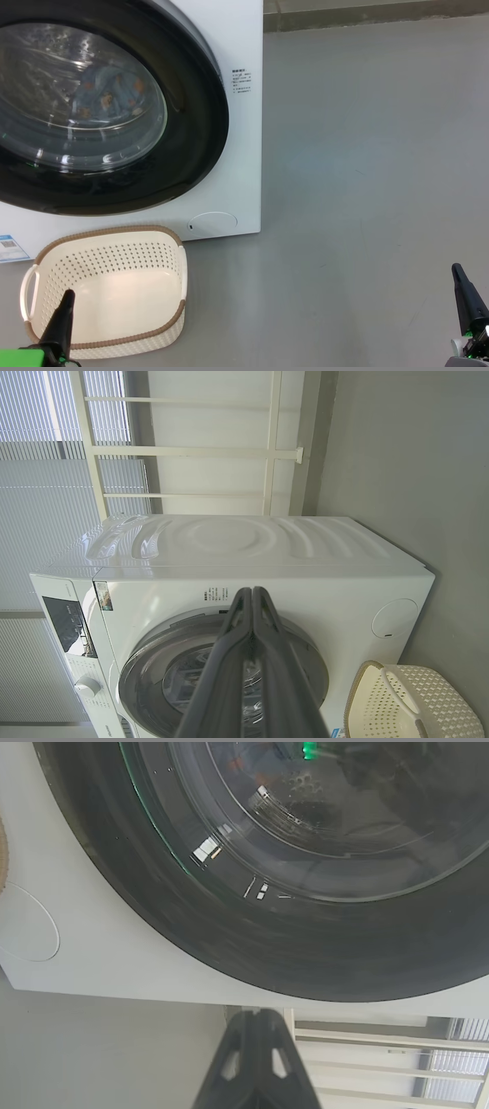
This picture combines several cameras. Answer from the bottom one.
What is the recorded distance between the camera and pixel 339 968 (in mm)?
376

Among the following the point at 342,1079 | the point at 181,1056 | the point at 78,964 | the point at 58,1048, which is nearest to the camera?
the point at 78,964

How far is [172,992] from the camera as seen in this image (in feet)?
1.65

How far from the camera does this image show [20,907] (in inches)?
18.97

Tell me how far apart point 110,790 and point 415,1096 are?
5.026 feet

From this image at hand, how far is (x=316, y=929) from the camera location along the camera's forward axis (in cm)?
37.6

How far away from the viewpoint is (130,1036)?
0.92 meters

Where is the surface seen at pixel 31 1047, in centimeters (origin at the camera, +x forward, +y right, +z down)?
(62.8, -31.3, 18.0)

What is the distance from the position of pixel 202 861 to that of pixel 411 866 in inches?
7.09

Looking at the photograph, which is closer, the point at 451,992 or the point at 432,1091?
the point at 451,992

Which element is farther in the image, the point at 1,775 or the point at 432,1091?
the point at 432,1091

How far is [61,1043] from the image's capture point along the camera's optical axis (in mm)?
699

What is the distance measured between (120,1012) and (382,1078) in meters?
1.05

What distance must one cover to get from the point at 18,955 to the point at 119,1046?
16.14 inches

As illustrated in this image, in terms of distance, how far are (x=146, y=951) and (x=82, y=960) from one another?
0.09 meters

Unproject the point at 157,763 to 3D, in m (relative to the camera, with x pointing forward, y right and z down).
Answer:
(0.353, -0.070, -0.130)

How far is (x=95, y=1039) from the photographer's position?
0.79 m

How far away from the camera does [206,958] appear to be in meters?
0.40

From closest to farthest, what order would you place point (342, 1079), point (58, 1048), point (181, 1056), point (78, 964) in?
point (78, 964) < point (58, 1048) < point (181, 1056) < point (342, 1079)

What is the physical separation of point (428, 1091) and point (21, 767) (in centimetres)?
155.3

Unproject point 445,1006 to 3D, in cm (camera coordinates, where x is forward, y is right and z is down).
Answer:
(42.4, 20.8, 8.4)

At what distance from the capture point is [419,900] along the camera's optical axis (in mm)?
352

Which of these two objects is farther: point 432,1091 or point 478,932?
point 432,1091
